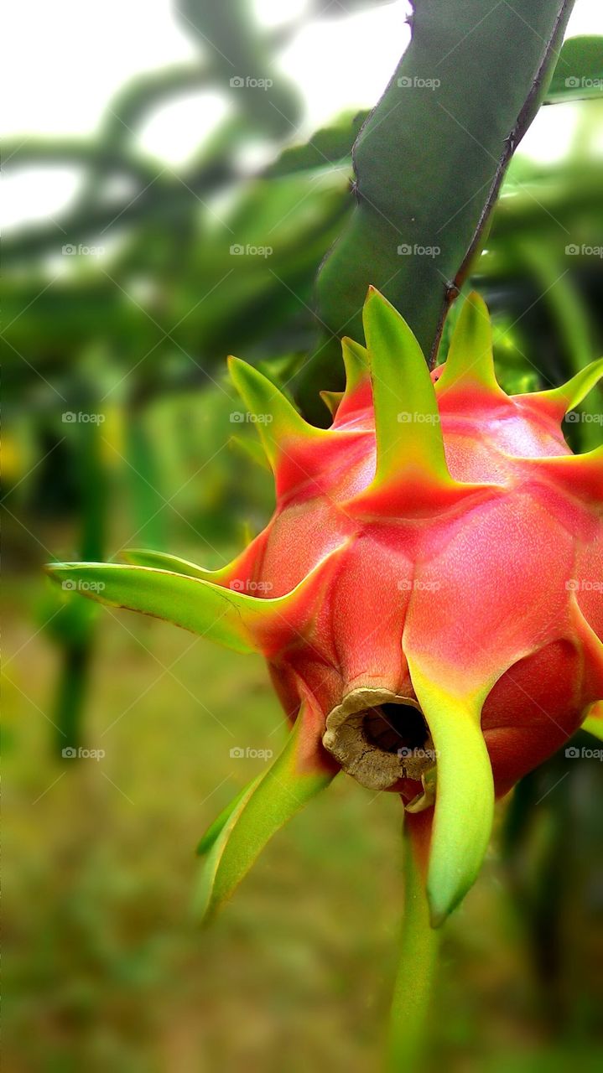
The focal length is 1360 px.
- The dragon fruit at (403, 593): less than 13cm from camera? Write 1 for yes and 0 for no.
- 0
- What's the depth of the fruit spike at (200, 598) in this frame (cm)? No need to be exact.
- About 31cm from the camera.
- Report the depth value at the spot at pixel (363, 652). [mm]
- Roughly 308mm from the viewpoint.
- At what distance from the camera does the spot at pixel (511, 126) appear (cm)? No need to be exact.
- The spot at pixel (511, 126) sits about 36cm away.
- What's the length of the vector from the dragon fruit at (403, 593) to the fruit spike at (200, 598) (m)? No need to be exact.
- Around 0.05m, point to point.
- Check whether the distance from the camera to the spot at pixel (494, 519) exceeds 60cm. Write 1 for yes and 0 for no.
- 0
